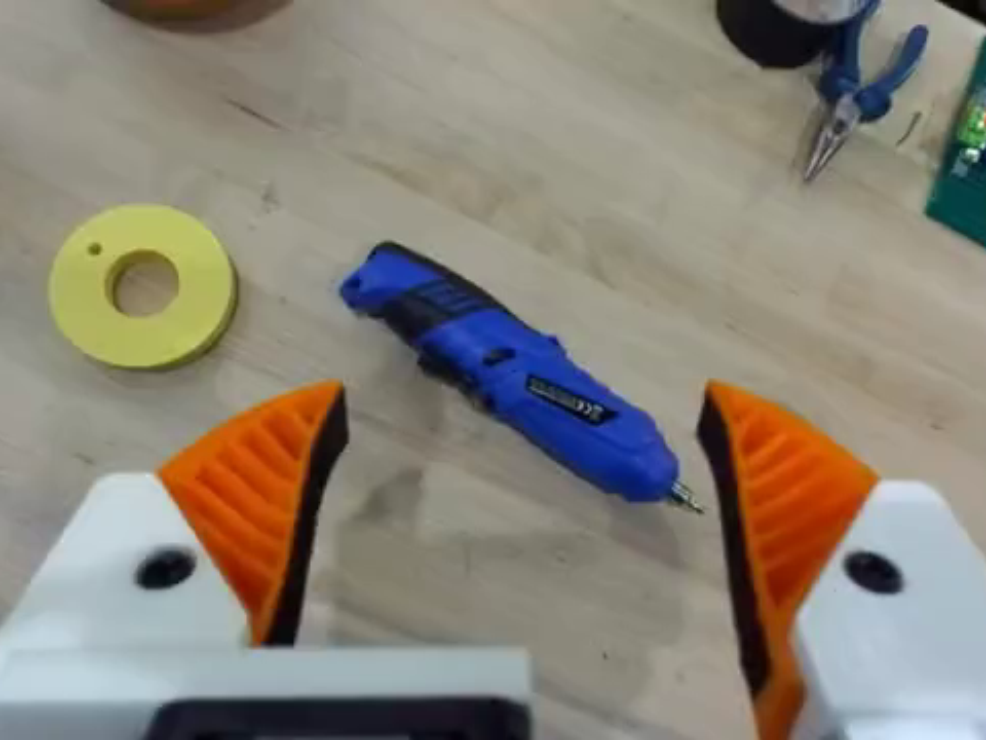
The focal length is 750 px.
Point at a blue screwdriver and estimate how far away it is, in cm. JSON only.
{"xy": [506, 362], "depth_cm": 38.7}
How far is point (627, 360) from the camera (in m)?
0.445
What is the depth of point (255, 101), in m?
0.438
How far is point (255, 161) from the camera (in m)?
0.430
